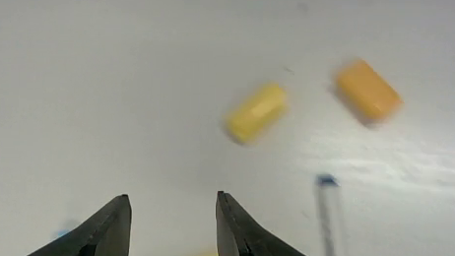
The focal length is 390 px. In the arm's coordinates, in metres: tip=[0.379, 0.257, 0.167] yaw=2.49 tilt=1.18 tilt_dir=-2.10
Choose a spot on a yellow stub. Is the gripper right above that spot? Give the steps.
Yellow stub: at (255, 111)
Spot straight below the gripper: (238, 233)
Offset right in the image ~ 0.020 m
Offset up in the image ~ 0.082 m
Image right, in the arm's axes = (cos(yaw), sin(yaw)) = (cos(2.49), sin(2.49)) = (-0.795, 0.606)
Image up, in the arm's axes = (-sin(yaw), cos(yaw)) = (-0.606, -0.795)
Move = offset right * image right + offset up * image up = 0.020 * (-0.795, 0.606) + 0.082 * (-0.606, -0.795) = (-0.066, -0.053) m
Goal = tip + move = (0.379, 0.257) + (-0.066, -0.053) = (0.313, 0.204) m
Distance to move = sqrt((-0.066)**2 + (-0.053)**2) = 0.085 m
Lined up (within 0.02 m)? 0.085 >= 0.02, so no
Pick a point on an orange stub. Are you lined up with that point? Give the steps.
Orange stub: at (368, 92)
Spot straight below the gripper: (238, 233)
Offset right in the image ~ 0.094 m
Offset up in the image ~ 0.084 m
Image right, in the arm's axes = (cos(yaw), sin(yaw)) = (cos(2.49), sin(2.49)) = (-0.795, 0.606)
Image up, in the arm's axes = (-sin(yaw), cos(yaw)) = (-0.606, -0.795)
Move = offset right * image right + offset up * image up = 0.094 * (-0.795, 0.606) + 0.084 * (-0.606, -0.795) = (-0.126, -0.010) m
Goal = tip + move = (0.379, 0.257) + (-0.126, -0.010) = (0.253, 0.247) m
Distance to move = sqrt((-0.126)**2 + (-0.010)**2) = 0.126 m
Lined up (within 0.02 m)? 0.126 >= 0.02, so no
